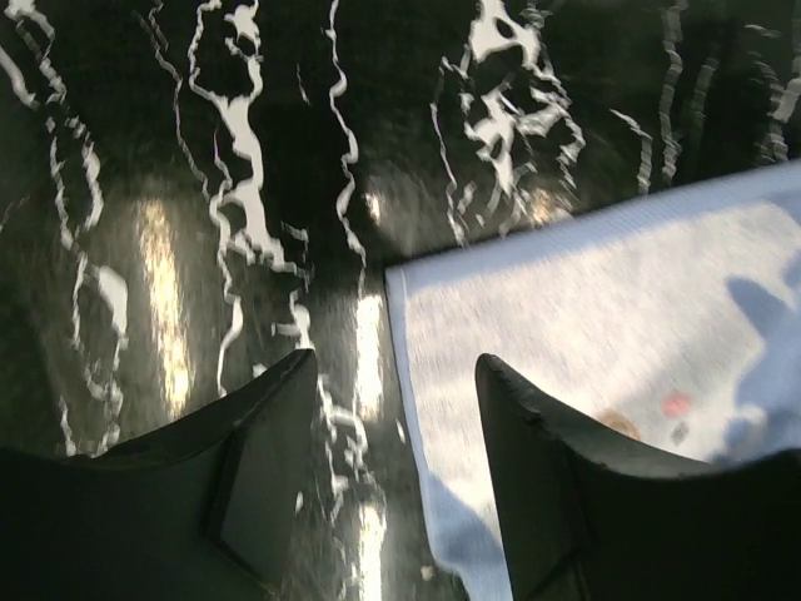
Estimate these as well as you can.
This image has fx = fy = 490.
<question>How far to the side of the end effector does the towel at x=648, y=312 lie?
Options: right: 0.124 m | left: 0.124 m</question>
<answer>right: 0.124 m</answer>
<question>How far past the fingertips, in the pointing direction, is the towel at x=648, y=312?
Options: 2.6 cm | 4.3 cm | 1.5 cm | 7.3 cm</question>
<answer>7.3 cm</answer>
